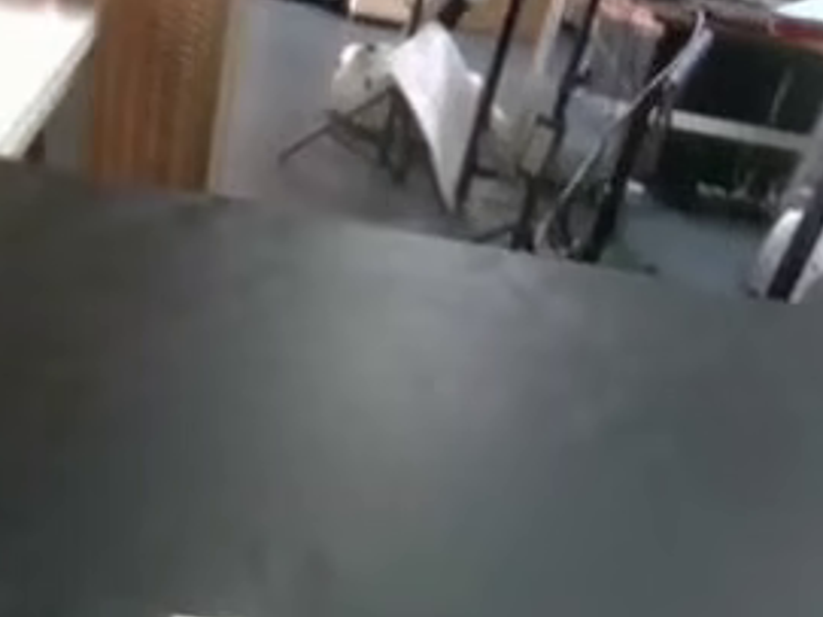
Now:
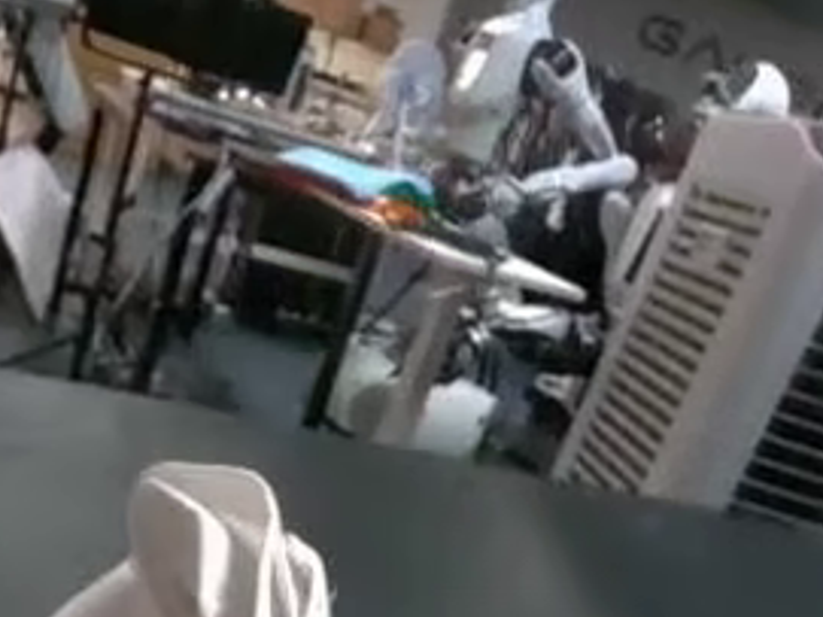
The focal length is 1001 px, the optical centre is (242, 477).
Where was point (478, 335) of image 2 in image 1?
out of view
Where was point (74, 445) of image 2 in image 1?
out of view
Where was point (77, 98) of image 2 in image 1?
out of view
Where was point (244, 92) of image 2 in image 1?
out of view
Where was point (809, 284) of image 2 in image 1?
out of view
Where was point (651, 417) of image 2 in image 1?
out of view
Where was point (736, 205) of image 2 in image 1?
out of view
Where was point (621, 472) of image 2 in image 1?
out of view
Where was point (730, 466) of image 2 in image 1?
out of view
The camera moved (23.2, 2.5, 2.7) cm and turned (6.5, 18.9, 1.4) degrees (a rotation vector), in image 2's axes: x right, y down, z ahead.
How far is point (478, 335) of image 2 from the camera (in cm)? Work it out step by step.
In image 1: out of view, so can't triangulate
Depth: about 213.4 cm
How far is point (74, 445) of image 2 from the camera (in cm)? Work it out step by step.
In image 1: out of view, so can't triangulate
Depth: about 54.1 cm
